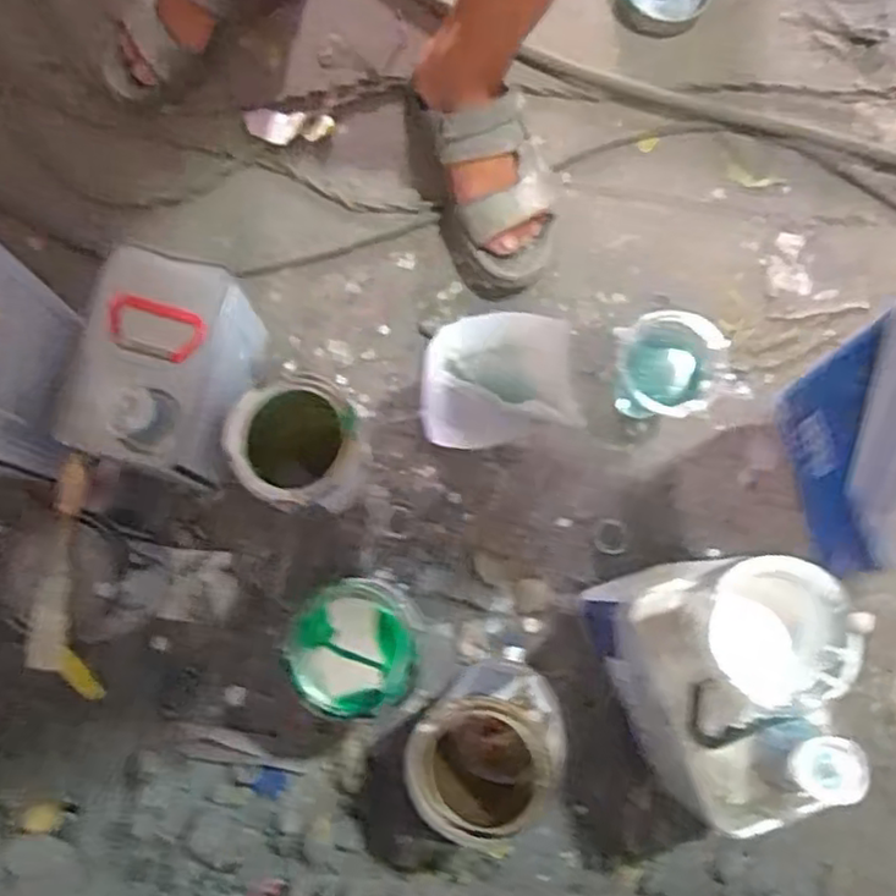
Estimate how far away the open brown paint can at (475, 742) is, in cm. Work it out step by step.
Edge pixels: (487, 658), (487, 849)
Actual size ~ 15.5 cm
Size in pixels = 849 - 658 = 191 px
Focal length ~ 780 px
Distance from the camera = focal length * actual size / size in pixels = 780 * 15.5 / 191 = 63.3 cm
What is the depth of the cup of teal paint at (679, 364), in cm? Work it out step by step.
Edge pixels: (615, 364), (726, 364)
Actual size ~ 10.3 cm
Size in pixels = 726 - 615 = 111 px
Distance from the camera = focal length * actual size / size in pixels = 780 * 10.3 / 111 = 72.4 cm
